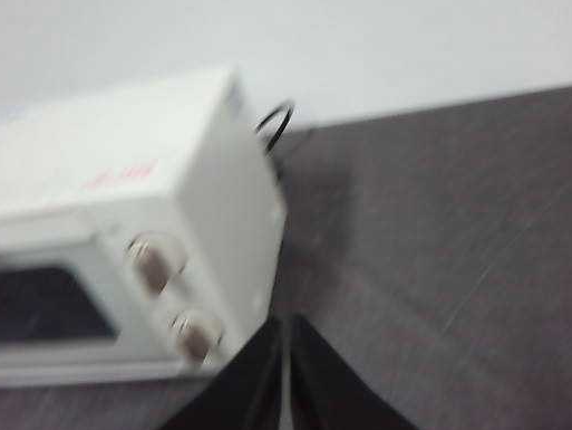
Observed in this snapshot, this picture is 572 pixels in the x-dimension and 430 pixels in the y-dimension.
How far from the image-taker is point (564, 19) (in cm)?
62.2

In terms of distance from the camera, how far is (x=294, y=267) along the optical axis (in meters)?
0.52

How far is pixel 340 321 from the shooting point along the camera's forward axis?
445 mm

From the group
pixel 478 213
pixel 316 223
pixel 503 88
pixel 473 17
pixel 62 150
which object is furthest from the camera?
pixel 503 88

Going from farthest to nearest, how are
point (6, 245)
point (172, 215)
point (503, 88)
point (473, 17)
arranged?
point (503, 88) > point (473, 17) > point (6, 245) > point (172, 215)

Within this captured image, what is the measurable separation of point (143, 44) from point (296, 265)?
408 mm

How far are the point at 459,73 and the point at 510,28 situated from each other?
78 mm

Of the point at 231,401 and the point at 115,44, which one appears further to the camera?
the point at 115,44

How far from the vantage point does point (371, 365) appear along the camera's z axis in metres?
0.40

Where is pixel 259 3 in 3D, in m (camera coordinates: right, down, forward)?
(-0.035, -0.275, 0.654)

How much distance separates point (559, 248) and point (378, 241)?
0.16 m

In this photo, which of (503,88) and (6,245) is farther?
(503,88)

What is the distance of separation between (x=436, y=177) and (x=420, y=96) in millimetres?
178

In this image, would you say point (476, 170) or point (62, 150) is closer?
point (62, 150)

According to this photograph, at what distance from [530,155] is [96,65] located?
59.7 cm

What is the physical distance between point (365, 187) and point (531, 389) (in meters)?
0.30

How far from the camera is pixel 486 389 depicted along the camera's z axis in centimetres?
36.3

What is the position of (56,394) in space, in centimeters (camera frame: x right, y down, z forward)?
(-20.5, 16.0, 45.1)

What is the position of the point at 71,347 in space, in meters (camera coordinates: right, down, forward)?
(-0.175, 0.109, 0.414)

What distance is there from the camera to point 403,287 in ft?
1.50

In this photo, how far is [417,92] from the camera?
704mm

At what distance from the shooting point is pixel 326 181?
0.63 metres

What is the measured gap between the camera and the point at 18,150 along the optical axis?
0.40 meters
